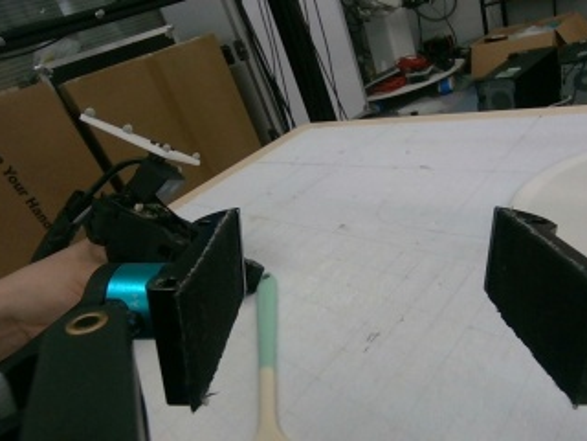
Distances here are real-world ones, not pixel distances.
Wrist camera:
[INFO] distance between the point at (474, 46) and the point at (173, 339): 2.803 m
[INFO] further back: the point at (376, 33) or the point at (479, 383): the point at (376, 33)
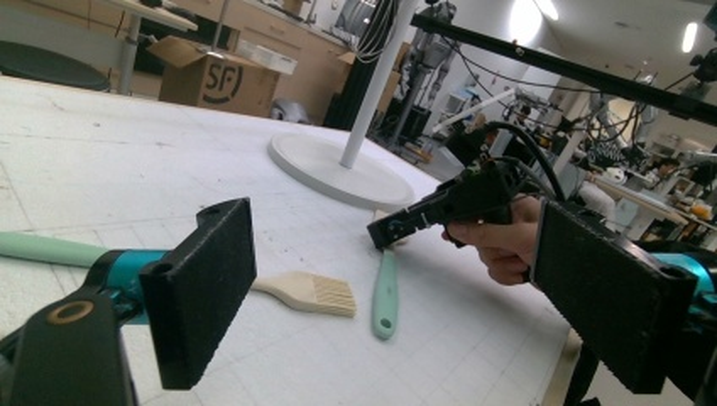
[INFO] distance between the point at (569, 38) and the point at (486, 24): 1.538 m
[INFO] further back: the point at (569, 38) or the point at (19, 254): the point at (569, 38)
